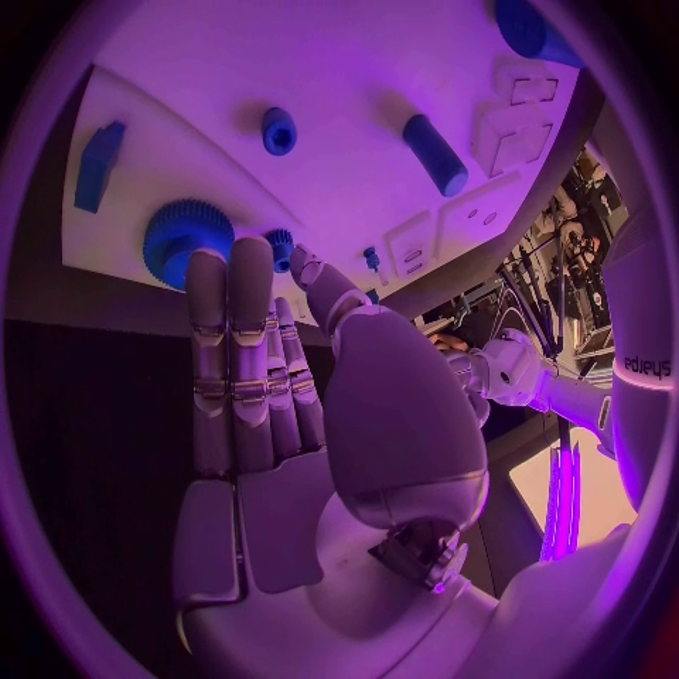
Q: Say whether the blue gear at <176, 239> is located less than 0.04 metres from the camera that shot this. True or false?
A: False.
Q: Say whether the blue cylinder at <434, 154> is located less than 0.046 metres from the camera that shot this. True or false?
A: False.
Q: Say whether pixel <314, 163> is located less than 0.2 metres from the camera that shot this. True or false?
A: True.
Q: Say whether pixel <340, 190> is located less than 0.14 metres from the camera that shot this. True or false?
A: True.
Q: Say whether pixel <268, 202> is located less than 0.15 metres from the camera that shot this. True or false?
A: True.
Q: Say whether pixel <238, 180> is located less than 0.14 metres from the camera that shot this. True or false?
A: True.
